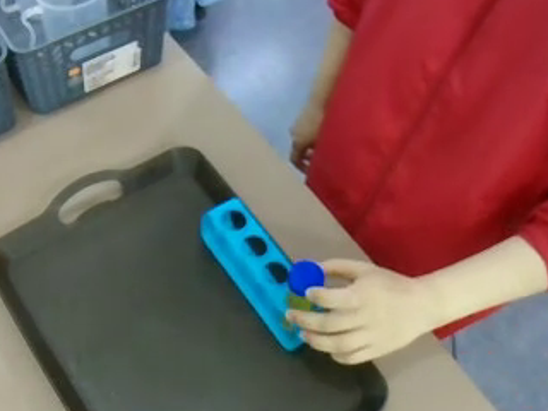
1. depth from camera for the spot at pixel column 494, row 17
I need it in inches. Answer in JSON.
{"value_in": 20.7}
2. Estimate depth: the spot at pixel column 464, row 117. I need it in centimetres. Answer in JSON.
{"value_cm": 58.3}
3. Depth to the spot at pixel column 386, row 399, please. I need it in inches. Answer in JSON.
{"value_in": 23.7}
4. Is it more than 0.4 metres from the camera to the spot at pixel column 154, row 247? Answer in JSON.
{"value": true}
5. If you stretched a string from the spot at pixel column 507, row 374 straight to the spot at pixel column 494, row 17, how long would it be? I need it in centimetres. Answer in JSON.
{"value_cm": 136.8}
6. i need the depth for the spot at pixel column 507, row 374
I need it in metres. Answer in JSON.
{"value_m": 1.641}
